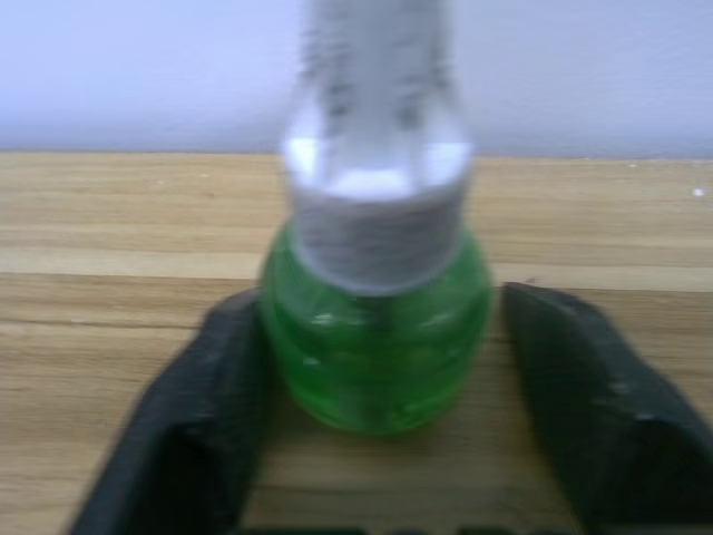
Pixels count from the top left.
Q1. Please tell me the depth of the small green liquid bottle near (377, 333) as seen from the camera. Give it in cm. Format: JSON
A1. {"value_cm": 6.4}

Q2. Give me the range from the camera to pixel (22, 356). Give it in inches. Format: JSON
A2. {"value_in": 4.1}

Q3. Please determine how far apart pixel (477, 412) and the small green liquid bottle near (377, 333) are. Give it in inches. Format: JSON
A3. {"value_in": 1.5}

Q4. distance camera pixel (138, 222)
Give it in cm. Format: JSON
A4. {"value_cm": 13.3}

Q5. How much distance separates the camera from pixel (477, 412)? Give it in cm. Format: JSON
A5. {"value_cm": 8.7}

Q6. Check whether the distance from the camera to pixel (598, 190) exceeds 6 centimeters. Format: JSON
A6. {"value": true}

